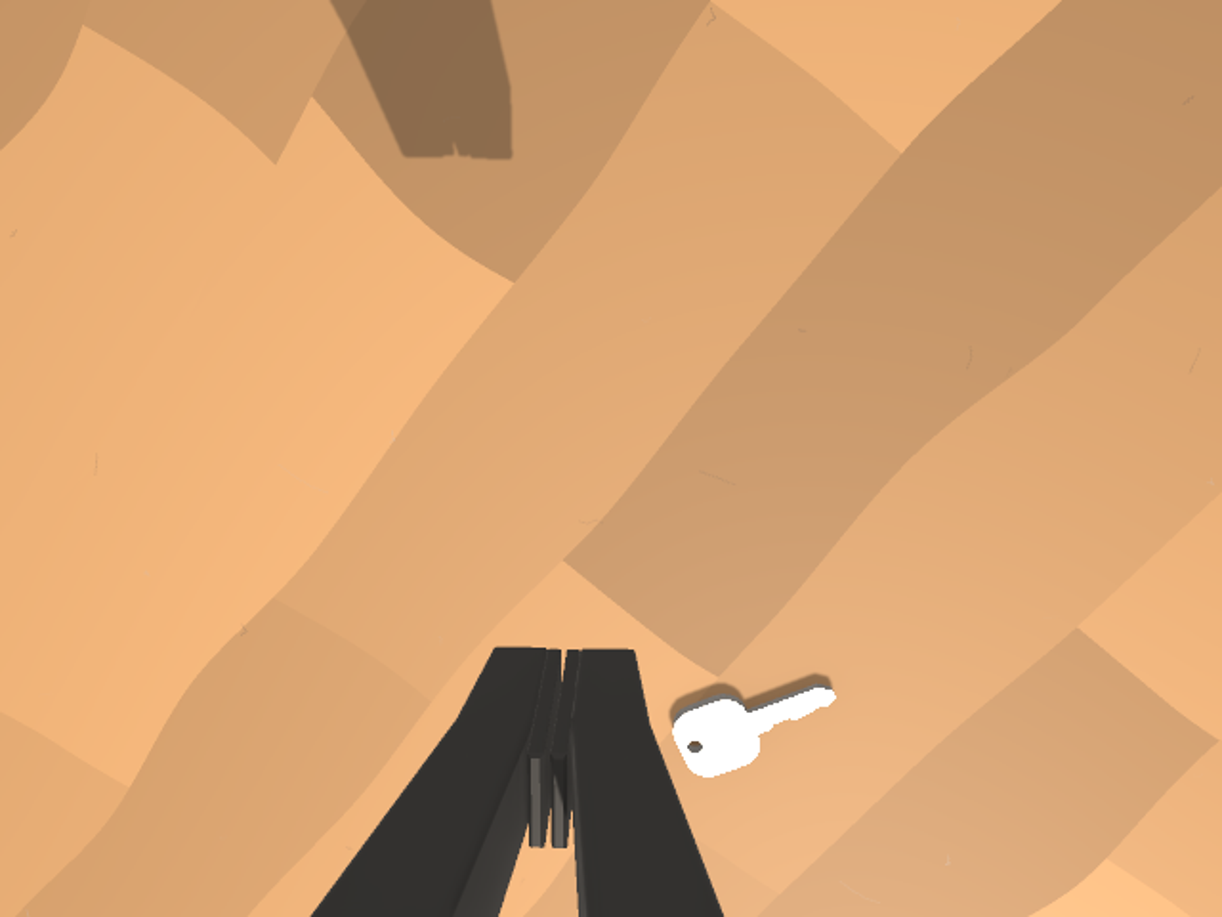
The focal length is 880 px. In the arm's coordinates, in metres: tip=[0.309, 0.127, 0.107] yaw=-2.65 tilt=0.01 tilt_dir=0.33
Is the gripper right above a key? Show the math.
Key: pixel (737, 726)
Spot straight below the gripper: (594, 517)
Error right in the picture ≈ 0.037 m
Error up in the picture ≈ -0.055 m
Picture right, in the arm's axes = (cos(yaw), sin(yaw)) = (cos(-2.65), sin(-2.65)) = (-0.882, -0.472)
Picture up, in the arm's axes = (-sin(yaw), cos(yaw)) = (0.472, -0.882)
Move = error right × picture right + error up × picture up = 0.037 × (-0.882, -0.472) + (-0.055) × (0.472, -0.882) = (-0.059, 0.031) m
New position = tip + move = (0.309, 0.127) + (-0.059, 0.031) = (0.250, 0.158) m
Length of the move = √((-0.059)² + 0.031²) = 0.067 m
Lined up (within 0.02 m)? 0.067 ≥ 0.02, so no
